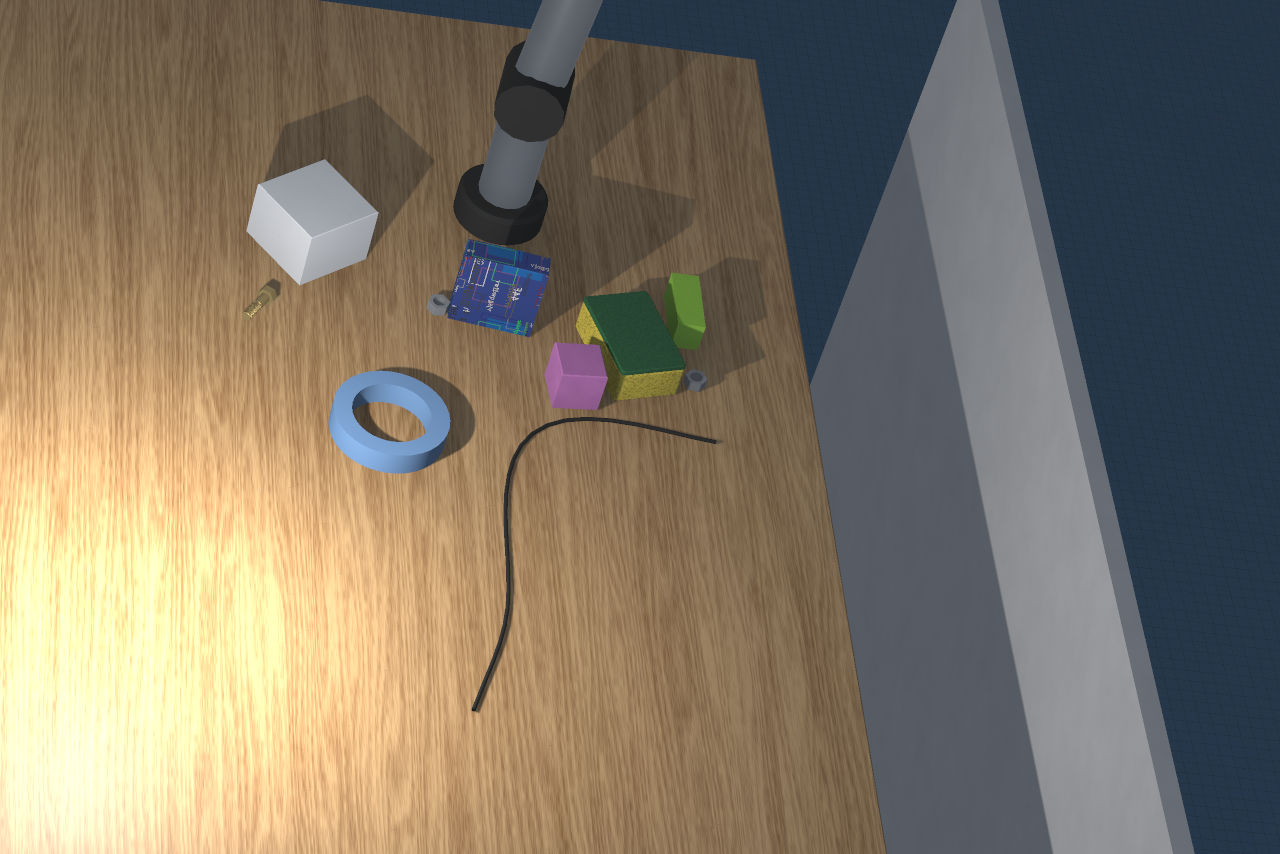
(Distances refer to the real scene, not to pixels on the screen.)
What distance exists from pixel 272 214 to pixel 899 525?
0.808 meters

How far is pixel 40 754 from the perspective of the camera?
362.6cm

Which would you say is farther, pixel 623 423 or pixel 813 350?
pixel 813 350

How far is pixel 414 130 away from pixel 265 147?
0.164 meters

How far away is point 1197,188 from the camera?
5.698m

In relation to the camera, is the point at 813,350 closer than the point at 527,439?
No

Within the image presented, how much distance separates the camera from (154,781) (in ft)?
11.929

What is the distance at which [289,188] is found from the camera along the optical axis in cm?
412.0

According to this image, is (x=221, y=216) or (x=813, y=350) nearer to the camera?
(x=221, y=216)

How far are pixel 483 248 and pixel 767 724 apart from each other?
565mm

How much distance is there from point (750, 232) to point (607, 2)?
138.5 cm

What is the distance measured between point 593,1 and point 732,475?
1.539 feet

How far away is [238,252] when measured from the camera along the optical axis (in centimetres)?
413.2

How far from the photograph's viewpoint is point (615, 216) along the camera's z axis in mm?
4308

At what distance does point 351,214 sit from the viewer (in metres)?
4.115

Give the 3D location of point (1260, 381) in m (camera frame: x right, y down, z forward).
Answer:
(0.790, -0.058, 5.446)

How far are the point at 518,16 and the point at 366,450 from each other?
174.2 cm

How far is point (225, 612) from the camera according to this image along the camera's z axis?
12.448 feet

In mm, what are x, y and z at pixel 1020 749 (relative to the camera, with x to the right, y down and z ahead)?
(361, 306, 4060)

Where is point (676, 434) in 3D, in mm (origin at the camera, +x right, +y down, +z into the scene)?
(35, 7, 4099)

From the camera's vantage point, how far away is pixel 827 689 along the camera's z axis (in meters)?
3.910
